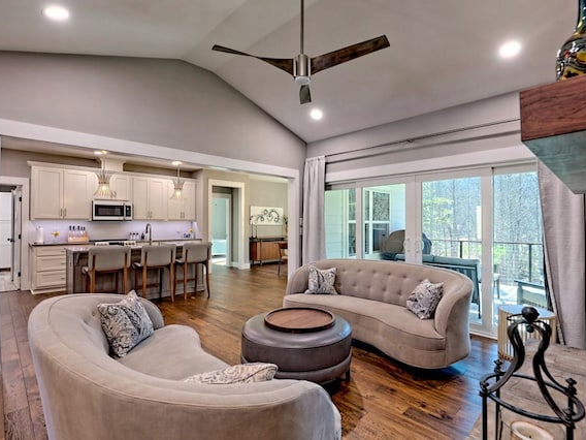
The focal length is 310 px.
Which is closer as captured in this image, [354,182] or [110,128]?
[110,128]

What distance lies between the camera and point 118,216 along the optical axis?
7237 mm

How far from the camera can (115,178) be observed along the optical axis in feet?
23.6

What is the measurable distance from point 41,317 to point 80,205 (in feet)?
20.2

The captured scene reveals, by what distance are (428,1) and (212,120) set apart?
3166 mm

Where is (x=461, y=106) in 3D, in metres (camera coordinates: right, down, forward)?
(2.16, -1.44, 3.91)

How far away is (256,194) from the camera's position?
1025 centimetres

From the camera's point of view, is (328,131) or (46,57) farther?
(328,131)

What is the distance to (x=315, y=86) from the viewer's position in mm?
4400

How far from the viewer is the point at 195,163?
4.59 m

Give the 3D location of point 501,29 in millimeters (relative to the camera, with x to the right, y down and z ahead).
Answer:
(1934, -1760, 2815)

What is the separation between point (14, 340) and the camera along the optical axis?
3780mm

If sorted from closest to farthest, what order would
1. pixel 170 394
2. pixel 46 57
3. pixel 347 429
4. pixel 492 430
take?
pixel 170 394, pixel 492 430, pixel 347 429, pixel 46 57

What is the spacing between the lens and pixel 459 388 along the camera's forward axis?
2.52 metres

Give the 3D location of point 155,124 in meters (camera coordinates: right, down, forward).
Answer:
(-1.78, -1.24, 4.18)

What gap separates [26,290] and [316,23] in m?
7.12

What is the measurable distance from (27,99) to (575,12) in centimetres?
505

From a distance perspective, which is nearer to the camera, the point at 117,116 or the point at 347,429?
the point at 347,429

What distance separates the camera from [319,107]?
15.9 ft

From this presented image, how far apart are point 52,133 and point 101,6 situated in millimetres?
1469

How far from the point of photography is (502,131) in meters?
3.52

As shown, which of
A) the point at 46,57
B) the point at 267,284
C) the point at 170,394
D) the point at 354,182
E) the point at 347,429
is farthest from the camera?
the point at 267,284

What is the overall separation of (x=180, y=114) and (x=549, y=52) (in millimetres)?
4281
